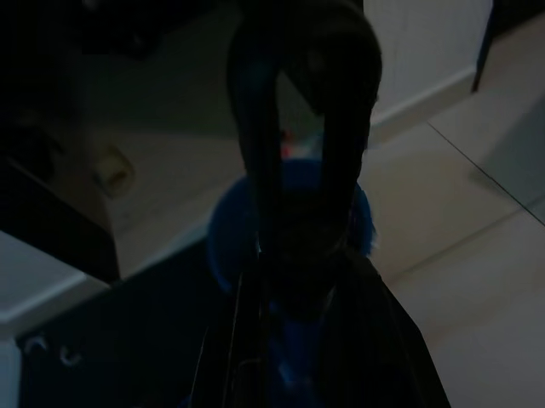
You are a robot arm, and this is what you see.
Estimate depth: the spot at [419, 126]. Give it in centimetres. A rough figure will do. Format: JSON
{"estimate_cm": 92}
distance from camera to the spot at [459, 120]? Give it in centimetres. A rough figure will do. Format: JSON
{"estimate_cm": 90}
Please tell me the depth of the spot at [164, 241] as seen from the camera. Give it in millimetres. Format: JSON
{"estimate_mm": 934}
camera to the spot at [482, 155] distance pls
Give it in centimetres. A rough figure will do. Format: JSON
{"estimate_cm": 84}
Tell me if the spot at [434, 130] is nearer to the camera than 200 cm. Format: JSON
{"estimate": true}
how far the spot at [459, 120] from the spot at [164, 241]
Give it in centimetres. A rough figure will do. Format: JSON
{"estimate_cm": 85}
